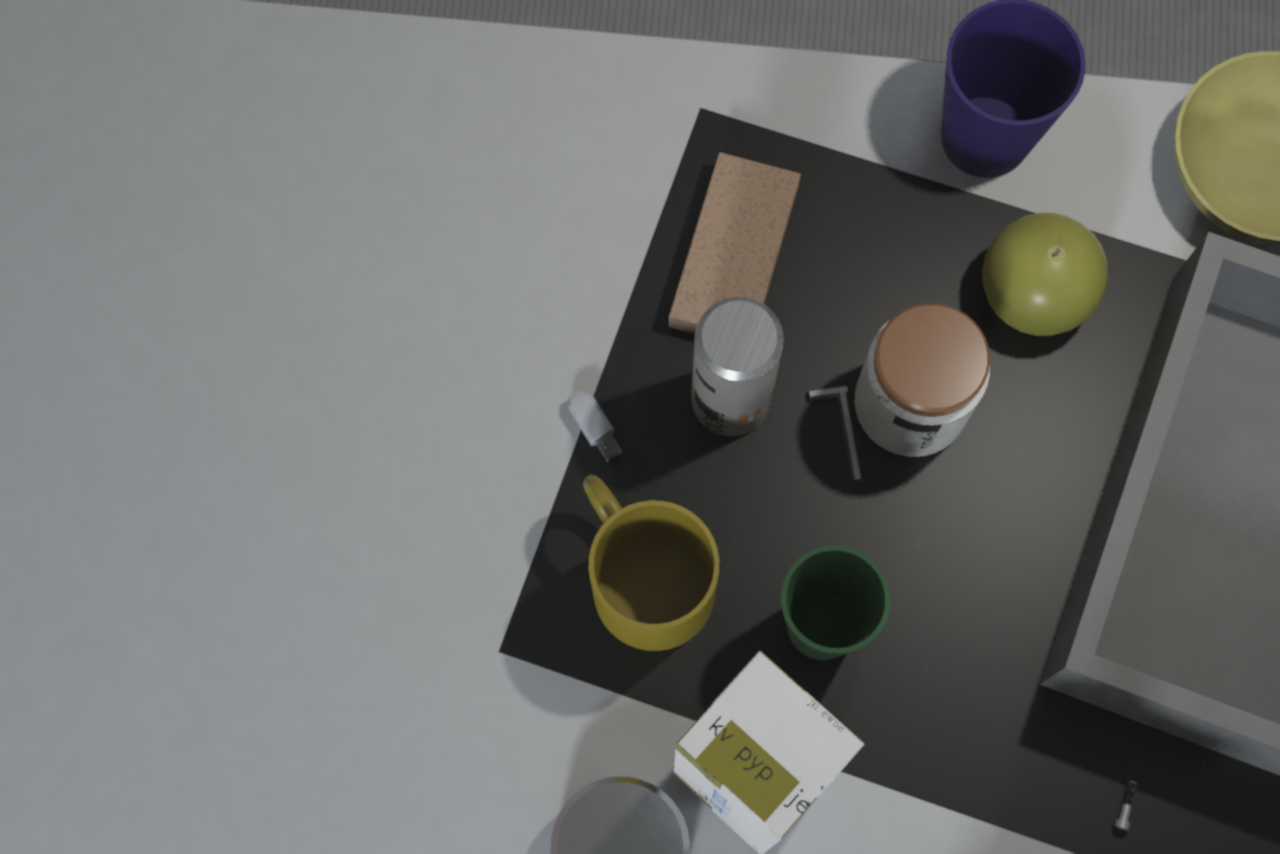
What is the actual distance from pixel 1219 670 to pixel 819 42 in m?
1.28

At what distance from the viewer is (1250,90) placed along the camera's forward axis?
1.25 m

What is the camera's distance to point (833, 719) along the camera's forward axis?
96.5 cm

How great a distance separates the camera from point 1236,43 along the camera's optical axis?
226.1 cm

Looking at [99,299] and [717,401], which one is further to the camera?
[99,299]

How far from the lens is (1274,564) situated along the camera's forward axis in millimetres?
1181

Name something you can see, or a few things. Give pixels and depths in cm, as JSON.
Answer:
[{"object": "cup", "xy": [1007, 82], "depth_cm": 124.9}]

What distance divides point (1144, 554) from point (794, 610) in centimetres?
23.1

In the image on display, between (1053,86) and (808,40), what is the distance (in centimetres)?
109.3

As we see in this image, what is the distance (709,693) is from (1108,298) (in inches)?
15.03

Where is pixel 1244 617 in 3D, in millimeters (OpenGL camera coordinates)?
(389, -123, -1172)

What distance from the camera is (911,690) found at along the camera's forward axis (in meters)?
1.17

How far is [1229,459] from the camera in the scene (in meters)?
1.20

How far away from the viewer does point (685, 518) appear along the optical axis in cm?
112.0

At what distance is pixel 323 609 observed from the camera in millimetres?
1183

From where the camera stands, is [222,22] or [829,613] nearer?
[829,613]

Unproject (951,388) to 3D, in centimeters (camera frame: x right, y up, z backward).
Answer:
(19.0, 2.3, -111.0)

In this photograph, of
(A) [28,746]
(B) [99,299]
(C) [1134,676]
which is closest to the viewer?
(C) [1134,676]
